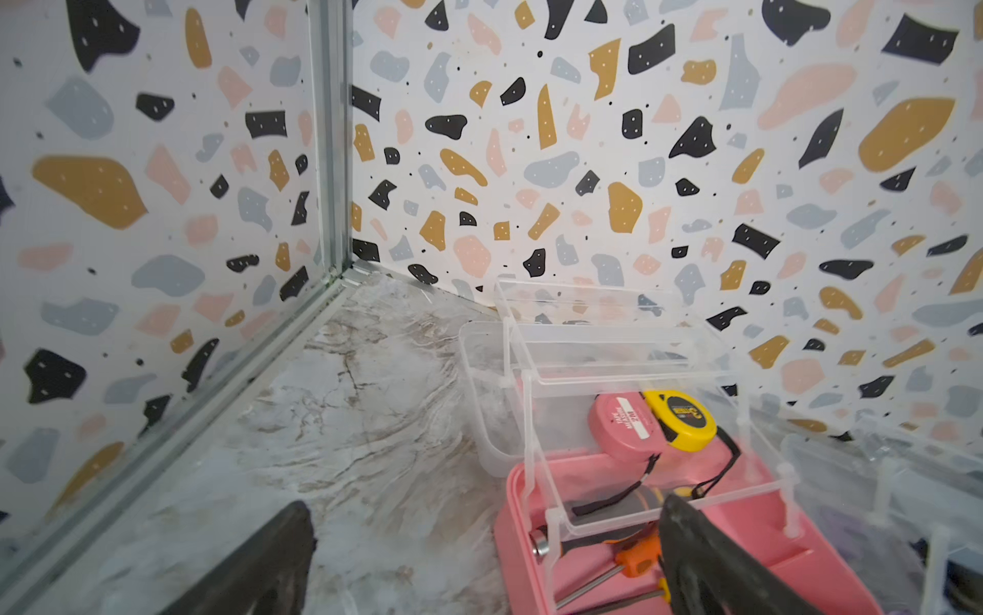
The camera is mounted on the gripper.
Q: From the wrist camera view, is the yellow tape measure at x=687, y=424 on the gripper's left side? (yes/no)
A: No.
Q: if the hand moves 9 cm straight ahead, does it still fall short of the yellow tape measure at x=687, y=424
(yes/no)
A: Yes.
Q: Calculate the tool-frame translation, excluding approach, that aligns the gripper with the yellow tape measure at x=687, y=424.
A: 17.4 cm right / 12.0 cm down.
